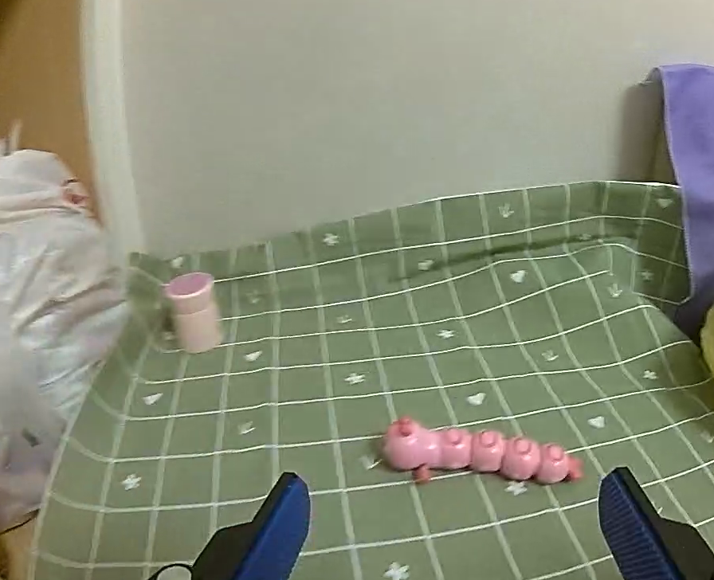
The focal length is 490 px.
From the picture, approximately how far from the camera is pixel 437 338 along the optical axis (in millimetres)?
479

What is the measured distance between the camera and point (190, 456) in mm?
354

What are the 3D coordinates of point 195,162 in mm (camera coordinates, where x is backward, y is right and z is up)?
(-500, -177, 140)

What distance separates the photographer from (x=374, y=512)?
1.001ft

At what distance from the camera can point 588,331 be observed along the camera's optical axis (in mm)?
453

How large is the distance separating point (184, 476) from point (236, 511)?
56mm

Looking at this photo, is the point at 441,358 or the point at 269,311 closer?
the point at 441,358

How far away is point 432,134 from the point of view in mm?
503

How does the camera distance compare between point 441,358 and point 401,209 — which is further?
point 401,209

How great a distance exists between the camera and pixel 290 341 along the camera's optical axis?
19.04 inches

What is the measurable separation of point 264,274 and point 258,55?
0.236 meters

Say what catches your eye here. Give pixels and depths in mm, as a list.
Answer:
- caterpillar toy [480,462]: 323 mm
- green-checked counter [312,456]: 353 mm

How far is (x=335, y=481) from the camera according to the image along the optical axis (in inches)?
12.99

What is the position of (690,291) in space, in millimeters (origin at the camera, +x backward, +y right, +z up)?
(-474, 382, 9)

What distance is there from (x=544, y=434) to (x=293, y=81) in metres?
0.408

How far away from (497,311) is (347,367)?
0.169 metres

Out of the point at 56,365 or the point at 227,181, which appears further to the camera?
the point at 227,181

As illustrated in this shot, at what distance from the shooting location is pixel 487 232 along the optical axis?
0.505 meters
